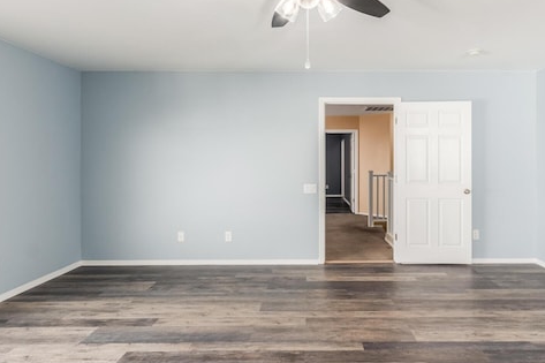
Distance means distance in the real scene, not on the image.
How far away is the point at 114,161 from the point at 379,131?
6.14 metres

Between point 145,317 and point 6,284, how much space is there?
5.23ft

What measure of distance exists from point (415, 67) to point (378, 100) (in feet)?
1.97

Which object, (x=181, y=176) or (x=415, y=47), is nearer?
(x=415, y=47)

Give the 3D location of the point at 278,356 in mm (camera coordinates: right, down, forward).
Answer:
(53, 1186, 2475)

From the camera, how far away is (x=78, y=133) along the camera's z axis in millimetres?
4685

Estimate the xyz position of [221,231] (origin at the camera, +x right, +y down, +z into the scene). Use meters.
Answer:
(-0.62, 0.62, 4.60)

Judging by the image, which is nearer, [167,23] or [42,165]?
[167,23]

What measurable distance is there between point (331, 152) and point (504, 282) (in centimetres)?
899

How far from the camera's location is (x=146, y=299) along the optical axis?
3.60 meters

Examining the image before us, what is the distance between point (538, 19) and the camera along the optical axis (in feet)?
8.23

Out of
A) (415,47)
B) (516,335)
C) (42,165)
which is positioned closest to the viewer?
(516,335)

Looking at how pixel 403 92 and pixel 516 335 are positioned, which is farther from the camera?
pixel 403 92

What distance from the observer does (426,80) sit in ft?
13.9

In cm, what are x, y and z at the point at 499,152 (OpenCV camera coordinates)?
(292, -37, 418)

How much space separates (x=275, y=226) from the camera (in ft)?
14.9

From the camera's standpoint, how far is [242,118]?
4.50m

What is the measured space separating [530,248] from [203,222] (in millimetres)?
4209

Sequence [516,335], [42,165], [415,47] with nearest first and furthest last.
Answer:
[516,335], [415,47], [42,165]

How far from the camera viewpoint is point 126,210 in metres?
4.70

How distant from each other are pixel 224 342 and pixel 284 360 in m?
0.50

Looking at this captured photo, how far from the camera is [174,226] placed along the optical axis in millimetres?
4651

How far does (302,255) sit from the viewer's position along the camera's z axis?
4.53 meters
